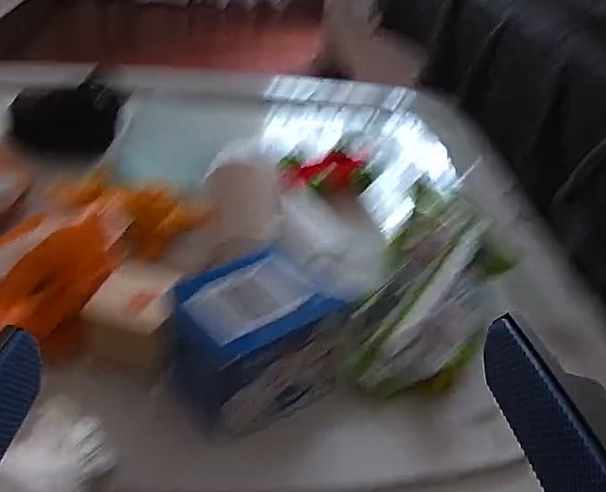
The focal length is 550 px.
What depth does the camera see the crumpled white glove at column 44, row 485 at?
It's about 16.3 centimetres away.

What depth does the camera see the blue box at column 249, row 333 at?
It's about 20.5 centimetres away.

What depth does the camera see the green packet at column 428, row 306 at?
It's about 26.4 centimetres away.

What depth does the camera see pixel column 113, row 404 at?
It's about 22.8 centimetres away.

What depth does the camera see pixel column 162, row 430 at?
It's about 22.3 centimetres away.

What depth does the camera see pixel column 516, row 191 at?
It's about 41.4 centimetres away.

